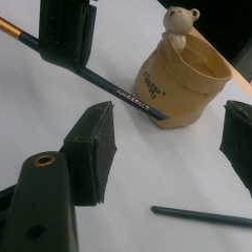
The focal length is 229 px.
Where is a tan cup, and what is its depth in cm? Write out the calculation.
Pixel: (183, 86)
Edges: (150, 55), (223, 88)
Size in pixels = √((223 − 150)² + (88 − 55)²) = 80 px
Physical size ≈ 7.8 cm
Depth = focal length × physical size / size in pixels = 229 × 7.8 / 80 = 22.3 cm
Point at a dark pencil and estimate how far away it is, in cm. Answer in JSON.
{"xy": [104, 86], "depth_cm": 15.2}
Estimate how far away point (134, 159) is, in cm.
20.2
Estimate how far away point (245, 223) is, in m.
0.20
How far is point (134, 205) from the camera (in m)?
0.17
